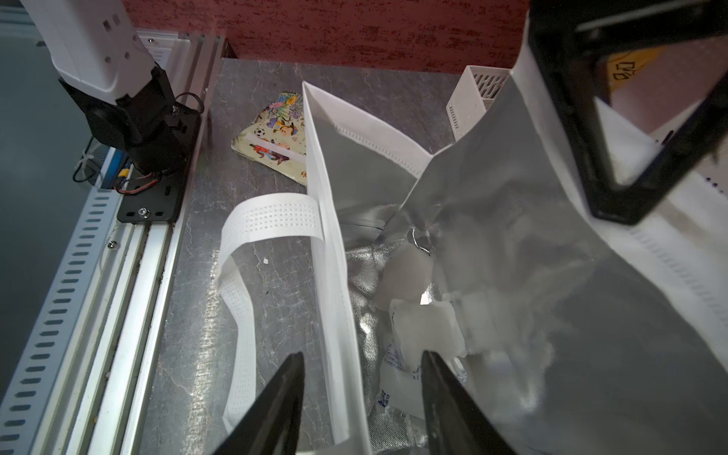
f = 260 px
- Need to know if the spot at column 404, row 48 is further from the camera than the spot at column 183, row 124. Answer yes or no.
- yes
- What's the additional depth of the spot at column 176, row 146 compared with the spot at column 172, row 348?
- about 7.5 centimeters
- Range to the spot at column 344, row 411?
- about 10.8 centimeters
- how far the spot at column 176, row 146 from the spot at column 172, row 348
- about 25.7 centimeters
